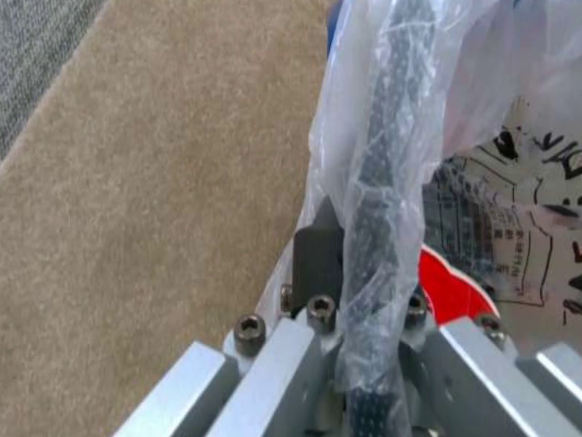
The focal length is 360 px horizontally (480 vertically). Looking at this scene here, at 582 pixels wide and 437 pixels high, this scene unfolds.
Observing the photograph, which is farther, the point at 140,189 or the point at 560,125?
the point at 140,189

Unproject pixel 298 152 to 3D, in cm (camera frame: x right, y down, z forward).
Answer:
(0.9, -5.5, 39.6)

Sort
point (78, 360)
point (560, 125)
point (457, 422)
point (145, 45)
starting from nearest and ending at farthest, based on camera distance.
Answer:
point (457, 422)
point (560, 125)
point (78, 360)
point (145, 45)

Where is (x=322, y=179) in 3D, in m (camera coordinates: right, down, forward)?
(0.013, -0.011, 0.138)

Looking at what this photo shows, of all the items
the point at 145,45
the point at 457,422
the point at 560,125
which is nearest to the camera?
the point at 457,422

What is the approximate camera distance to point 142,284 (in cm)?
34.6

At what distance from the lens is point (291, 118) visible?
1.326ft

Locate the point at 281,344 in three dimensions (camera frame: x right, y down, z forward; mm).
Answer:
(-2, 23, 86)

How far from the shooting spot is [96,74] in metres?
0.39

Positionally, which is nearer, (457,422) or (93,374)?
(457,422)

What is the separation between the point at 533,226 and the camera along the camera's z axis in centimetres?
24.1

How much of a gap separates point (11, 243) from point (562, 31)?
0.44 metres

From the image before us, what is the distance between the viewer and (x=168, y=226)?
0.36m

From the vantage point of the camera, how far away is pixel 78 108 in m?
0.38

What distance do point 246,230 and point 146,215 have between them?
0.10 m

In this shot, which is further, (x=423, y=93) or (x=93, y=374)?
(x=93, y=374)

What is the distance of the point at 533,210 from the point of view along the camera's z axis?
0.24m

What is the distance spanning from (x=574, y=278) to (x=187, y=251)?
319 millimetres

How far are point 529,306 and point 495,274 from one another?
29 millimetres

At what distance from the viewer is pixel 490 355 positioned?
78mm

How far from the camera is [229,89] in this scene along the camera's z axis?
0.40 metres

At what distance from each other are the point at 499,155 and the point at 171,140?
0.30 m

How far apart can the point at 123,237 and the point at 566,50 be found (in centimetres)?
36.3
